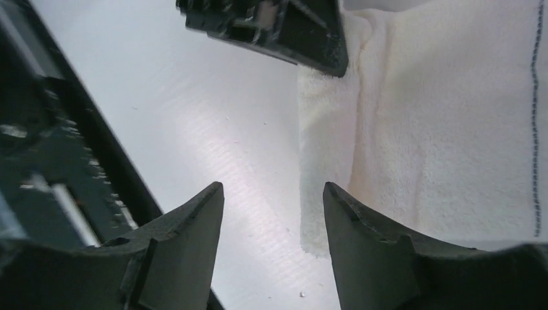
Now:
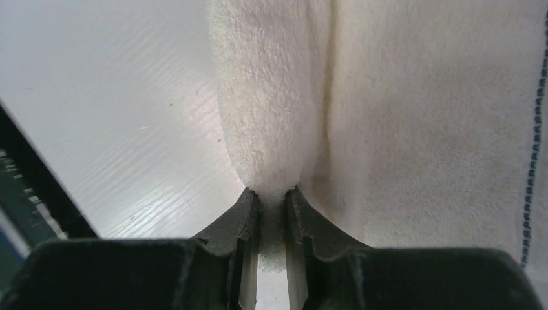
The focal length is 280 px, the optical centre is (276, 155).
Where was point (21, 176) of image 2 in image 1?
[109, 183]
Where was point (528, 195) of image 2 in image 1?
[535, 180]
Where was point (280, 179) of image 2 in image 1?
moved
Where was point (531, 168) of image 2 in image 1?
[534, 162]
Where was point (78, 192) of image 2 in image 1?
[162, 196]
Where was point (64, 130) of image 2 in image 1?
[159, 143]
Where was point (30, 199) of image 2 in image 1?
[116, 202]
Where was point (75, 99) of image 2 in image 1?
[174, 118]
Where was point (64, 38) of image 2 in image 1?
[173, 72]
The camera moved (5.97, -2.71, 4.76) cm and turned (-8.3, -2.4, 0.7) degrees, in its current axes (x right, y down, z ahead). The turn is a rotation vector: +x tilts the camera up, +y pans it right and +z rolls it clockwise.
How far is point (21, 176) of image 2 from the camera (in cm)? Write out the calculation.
Same point in image 1: (109, 183)
Lens distortion: small
Corrected for the turn = (109, 183) rotated by (8.3, 2.4, -0.7) degrees = (125, 144)
Disparity in x = 125 - 21 = 104 px
Pixels from centre = 125 - 276 = -151 px
Depth = (focal length * move right - pixels from centre * move ahead) / disparity = (280 * 5.97 - (-151) * 4.76) / 104 = (1671.6 - (-718.76)) / 104 = 2390.36 / 104 = 23.0 cm
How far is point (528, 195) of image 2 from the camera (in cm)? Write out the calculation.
Same point in image 1: (535, 180)
Lens distortion: small
Corrected for the turn = (535, 180) rotated by (8.3, 2.4, -0.7) degrees = (557, 136)
Disparity in y = 136 - 195 = -59 px
Pixels from centre = 136 - 155 = -19 px
Depth = (focal length * move down - pixels from centre * move ahead) / disparity = (280 * (-2.71) - (-19) * 4.76) / (-59) = (-758.8 - (-90.44)) / (-59) = -668.36 / (-59) = 11.3 cm
